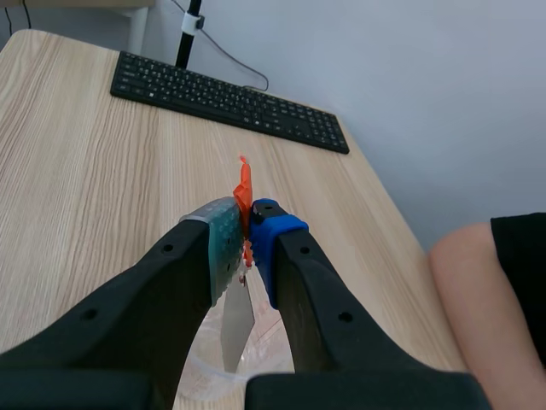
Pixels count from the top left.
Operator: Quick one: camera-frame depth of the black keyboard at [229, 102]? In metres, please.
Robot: 0.566 metres
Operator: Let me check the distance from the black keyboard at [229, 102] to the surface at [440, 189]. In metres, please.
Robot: 0.488 metres
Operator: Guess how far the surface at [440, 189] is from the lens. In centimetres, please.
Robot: 72.7 centimetres
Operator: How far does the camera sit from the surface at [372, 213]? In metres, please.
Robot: 0.531 metres
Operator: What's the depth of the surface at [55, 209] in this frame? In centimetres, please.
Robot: 31.4 centimetres
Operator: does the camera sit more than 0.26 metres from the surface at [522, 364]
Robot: yes
